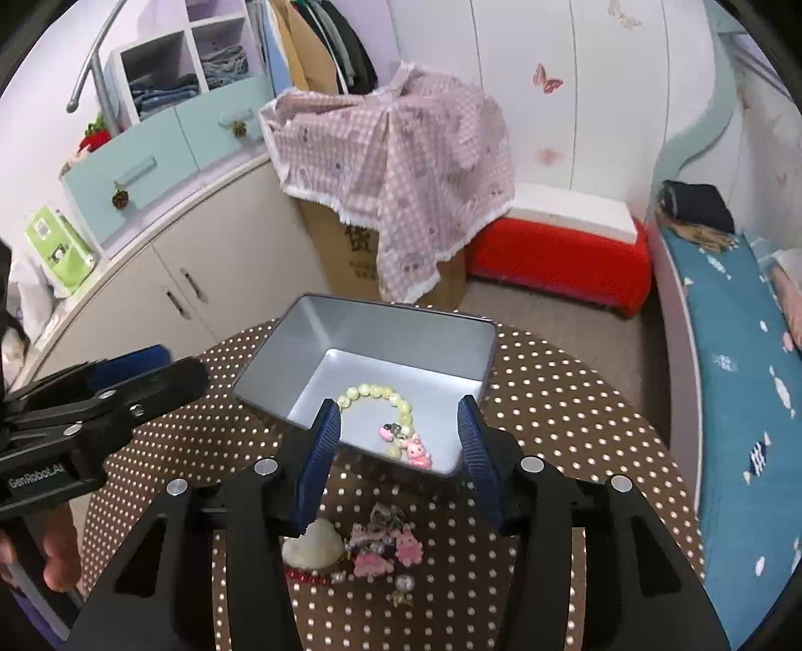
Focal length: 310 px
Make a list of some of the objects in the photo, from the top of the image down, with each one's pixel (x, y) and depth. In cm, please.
pink checkered cloth: [422, 160]; 69.5 cm
cardboard box: [347, 254]; 103.9 cm
red stool: [583, 266]; 100.4 cm
gray metal box: [323, 347]; 26.1 cm
pink charm bracelet: [402, 437]; 19.7 cm
white stone: [321, 547]; 14.8 cm

